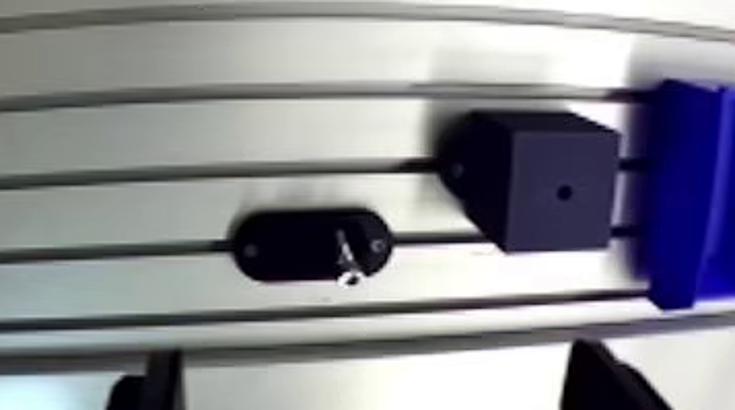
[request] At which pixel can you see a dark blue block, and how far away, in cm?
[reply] (536, 180), 46.0 cm
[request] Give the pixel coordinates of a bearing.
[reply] This photo doesn't show any bearing.
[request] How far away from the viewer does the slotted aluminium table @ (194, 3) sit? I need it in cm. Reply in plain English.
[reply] It's 45.5 cm away.
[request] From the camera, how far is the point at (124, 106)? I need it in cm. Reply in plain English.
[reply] About 46.2 cm.
